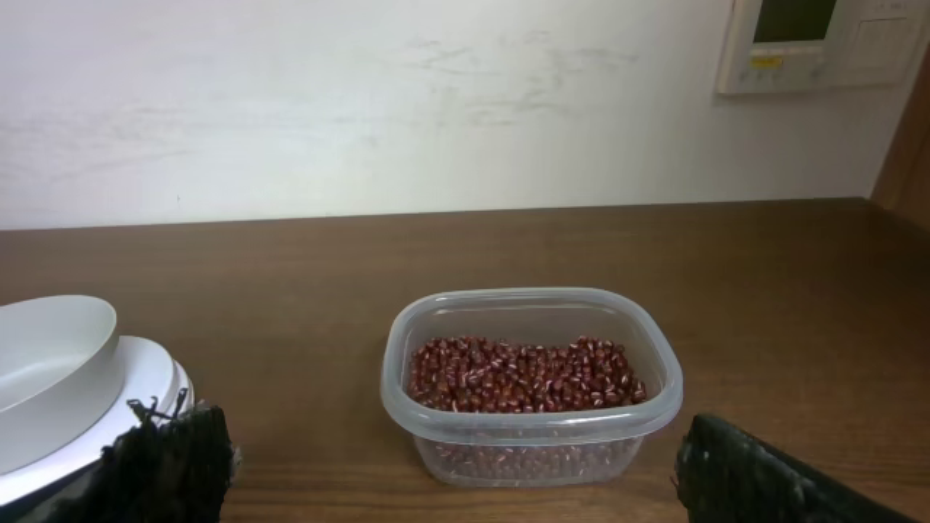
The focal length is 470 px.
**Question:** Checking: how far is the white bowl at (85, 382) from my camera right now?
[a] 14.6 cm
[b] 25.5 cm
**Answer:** [b] 25.5 cm

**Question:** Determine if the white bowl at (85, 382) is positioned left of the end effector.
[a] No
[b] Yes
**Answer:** [b] Yes

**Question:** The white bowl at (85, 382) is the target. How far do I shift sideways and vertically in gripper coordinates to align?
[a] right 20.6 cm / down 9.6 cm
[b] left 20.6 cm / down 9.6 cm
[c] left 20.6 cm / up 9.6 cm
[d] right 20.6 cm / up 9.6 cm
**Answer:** [b] left 20.6 cm / down 9.6 cm

